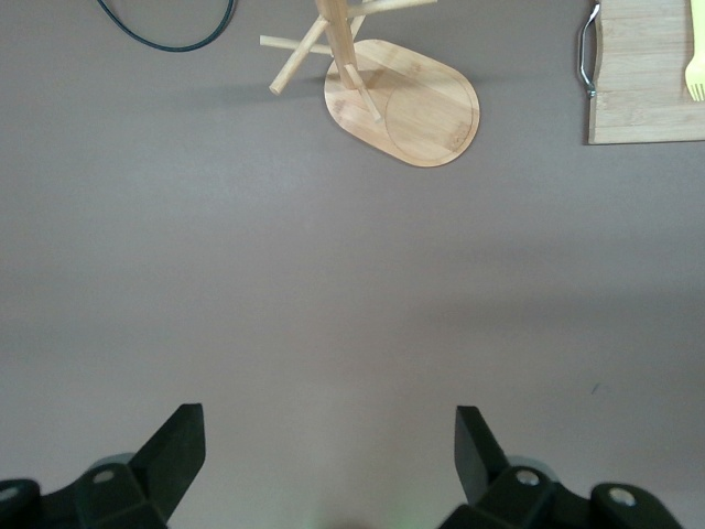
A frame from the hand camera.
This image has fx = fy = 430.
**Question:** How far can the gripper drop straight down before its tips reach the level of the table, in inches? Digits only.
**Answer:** 18.4

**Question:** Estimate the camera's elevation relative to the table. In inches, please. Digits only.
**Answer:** 24.4

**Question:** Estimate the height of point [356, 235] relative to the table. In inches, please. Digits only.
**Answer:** 0.0

